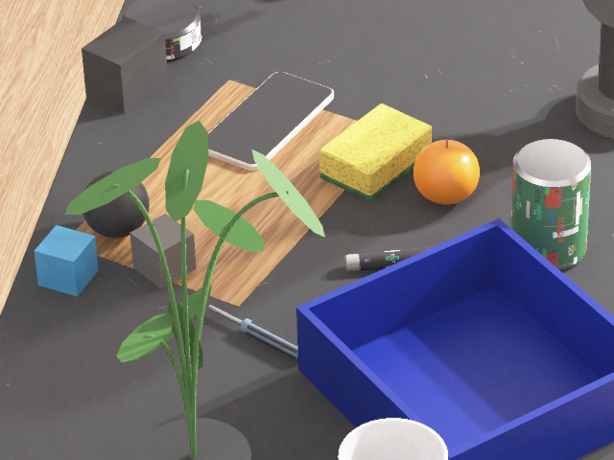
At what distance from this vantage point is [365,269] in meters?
2.514

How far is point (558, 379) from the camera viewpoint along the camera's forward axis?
238.4cm

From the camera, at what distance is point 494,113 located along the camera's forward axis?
271.4 centimetres

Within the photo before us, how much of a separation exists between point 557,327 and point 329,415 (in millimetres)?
234

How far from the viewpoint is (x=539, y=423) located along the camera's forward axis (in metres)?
2.246

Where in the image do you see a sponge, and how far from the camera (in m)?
[374,151], 2.606 m

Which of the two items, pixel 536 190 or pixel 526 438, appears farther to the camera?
pixel 536 190

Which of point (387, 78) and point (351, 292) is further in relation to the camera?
point (387, 78)

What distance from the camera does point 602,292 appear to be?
2.484 meters

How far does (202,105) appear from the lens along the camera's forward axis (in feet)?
8.978

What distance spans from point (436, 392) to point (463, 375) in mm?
34

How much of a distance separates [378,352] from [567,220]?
0.224m

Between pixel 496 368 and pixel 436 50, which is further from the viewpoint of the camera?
pixel 436 50

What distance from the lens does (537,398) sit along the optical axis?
2.366 meters

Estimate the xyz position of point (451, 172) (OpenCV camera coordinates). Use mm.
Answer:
(142, -57, 2555)

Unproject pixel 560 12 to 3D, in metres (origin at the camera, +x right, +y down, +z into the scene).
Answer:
(0.279, -0.239, 2.857)

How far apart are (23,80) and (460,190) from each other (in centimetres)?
141.3

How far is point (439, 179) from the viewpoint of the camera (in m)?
2.557
